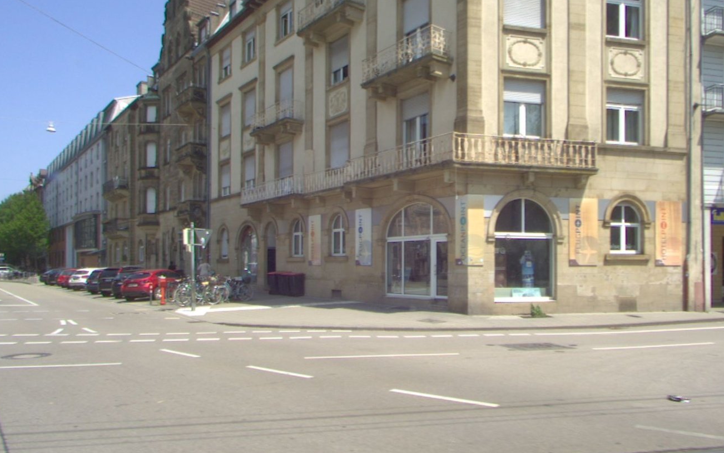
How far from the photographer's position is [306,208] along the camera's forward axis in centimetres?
2578

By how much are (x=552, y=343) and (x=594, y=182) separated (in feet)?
28.4

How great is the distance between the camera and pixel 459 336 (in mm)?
13409

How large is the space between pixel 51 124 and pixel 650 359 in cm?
3330

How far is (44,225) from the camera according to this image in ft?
272

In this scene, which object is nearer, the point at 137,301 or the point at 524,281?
the point at 524,281

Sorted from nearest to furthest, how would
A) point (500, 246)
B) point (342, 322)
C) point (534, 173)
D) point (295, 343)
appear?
point (295, 343) → point (342, 322) → point (534, 173) → point (500, 246)

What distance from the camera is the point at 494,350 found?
10699 millimetres

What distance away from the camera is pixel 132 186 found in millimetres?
51699

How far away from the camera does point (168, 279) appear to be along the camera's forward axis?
26217 millimetres

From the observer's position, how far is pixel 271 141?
29065 millimetres

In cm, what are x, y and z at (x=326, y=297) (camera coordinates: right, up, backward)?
(-155, -298, -2377)

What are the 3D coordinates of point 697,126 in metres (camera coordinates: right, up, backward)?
(12.24, 3.50, -19.44)

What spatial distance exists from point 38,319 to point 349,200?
11.7 m

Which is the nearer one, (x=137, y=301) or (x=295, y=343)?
(x=295, y=343)

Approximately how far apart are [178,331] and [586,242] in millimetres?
13216

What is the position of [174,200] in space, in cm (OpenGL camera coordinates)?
(-1414, 185, -4253)

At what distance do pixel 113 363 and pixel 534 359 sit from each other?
7066mm

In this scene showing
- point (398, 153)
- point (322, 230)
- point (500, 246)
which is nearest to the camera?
point (398, 153)

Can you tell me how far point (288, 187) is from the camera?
25.8m

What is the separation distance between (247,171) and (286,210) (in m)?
5.81

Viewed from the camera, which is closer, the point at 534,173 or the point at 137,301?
the point at 534,173

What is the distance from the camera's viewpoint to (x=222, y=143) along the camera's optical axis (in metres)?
35.2
